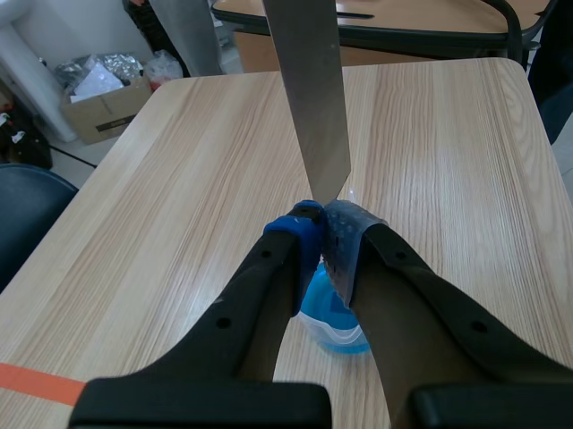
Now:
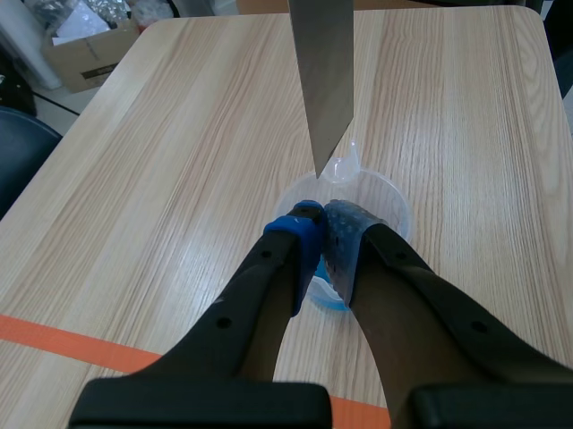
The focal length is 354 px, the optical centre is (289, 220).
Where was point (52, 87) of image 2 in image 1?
[68, 140]
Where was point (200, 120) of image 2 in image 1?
[207, 171]
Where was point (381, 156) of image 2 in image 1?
[381, 201]
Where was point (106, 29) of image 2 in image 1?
[120, 87]
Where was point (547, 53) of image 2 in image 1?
[531, 100]
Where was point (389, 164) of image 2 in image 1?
[388, 207]
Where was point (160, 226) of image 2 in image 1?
[170, 274]
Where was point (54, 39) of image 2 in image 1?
[71, 97]
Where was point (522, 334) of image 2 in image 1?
hidden
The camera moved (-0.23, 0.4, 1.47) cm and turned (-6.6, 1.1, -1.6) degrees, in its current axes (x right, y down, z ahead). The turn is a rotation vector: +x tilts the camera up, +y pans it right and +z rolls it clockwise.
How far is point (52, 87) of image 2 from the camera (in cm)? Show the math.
Same point in image 1: (68, 140)
Lens distortion: small
Without the rotation = (68, 140) rotated by (6.6, -1.1, 1.6) degrees = (53, 88)
Disparity in x = 53 - 52 = 1 px, too small to triangulate
Estimated depth ≈ 195.8 cm
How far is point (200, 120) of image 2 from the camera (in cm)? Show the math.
Same point in image 1: (207, 171)
Lens distortion: small
Without the rotation = (207, 171) rotated by (6.6, -1.1, 1.6) degrees = (200, 126)
Disparity in y = 126 - 120 = 6 px, too small to triangulate
Estimated depth ≈ 44.9 cm
